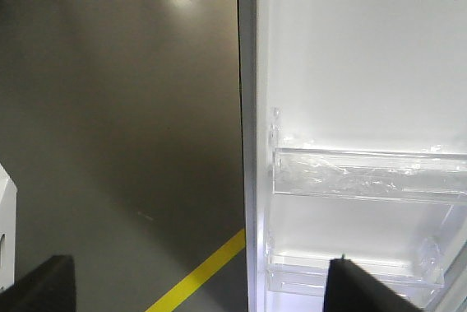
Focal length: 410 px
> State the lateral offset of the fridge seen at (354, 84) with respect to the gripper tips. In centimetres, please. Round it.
right: 18 cm
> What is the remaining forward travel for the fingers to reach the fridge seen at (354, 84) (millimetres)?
approximately 395 mm
